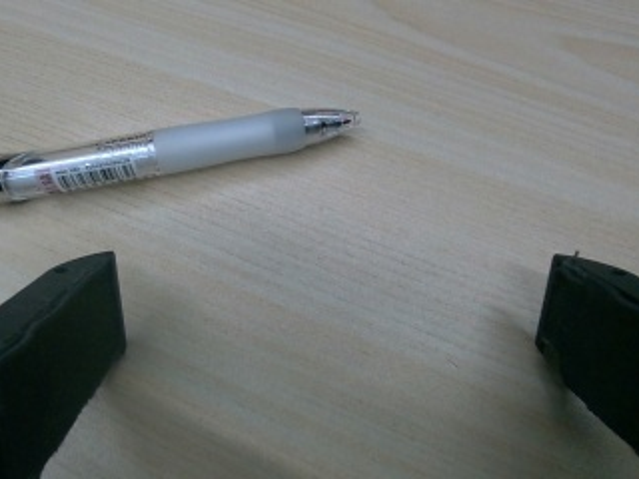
Give me the range from the camera to the pen at (118, 158). Answer in millimeters. A rough figure will do.
Answer:
approx. 109mm
Range to the spot at pixel (382, 318)? Answer in millimeters. A rough figure will do.
Answer:
approx. 105mm
What distance is the spot at pixel (248, 192) from the camera at? Answer in millimeters. A rough figure will do.
Answer:
approx. 118mm
